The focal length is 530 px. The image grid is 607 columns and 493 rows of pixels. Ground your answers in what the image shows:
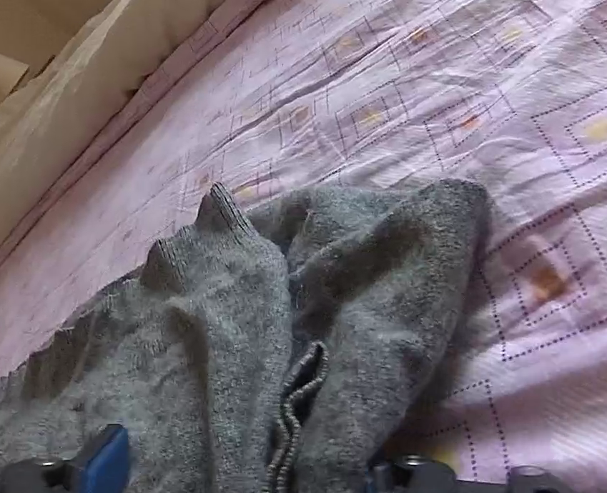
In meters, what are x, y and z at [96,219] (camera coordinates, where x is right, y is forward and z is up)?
(-0.200, 0.492, 0.029)

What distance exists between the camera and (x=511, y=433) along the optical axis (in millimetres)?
118

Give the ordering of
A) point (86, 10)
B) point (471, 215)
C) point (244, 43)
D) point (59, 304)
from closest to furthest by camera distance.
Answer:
point (471, 215) → point (59, 304) → point (244, 43) → point (86, 10)

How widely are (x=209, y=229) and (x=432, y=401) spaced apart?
14.6 centimetres

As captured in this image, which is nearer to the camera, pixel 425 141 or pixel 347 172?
pixel 425 141

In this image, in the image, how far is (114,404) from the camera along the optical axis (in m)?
0.204

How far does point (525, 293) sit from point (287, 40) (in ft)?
1.115

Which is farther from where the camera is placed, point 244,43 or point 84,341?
point 244,43

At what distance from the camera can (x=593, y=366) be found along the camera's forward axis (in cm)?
11.3

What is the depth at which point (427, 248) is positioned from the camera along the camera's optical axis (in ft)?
0.468

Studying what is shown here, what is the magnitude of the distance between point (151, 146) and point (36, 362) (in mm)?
253

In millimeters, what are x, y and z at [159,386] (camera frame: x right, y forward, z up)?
(-53, 188, -52)

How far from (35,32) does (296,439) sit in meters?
2.630

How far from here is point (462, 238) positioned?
146 mm

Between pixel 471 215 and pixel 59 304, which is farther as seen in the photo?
pixel 59 304

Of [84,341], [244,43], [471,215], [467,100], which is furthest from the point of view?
[244,43]

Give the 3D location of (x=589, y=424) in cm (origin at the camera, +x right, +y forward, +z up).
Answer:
(6.8, 10.6, -3.8)

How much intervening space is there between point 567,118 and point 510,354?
3.45 inches

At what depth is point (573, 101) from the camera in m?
0.167

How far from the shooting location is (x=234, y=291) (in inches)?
6.86

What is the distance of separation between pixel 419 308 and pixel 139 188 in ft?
1.156

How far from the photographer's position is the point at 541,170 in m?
0.161

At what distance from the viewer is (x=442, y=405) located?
132 millimetres
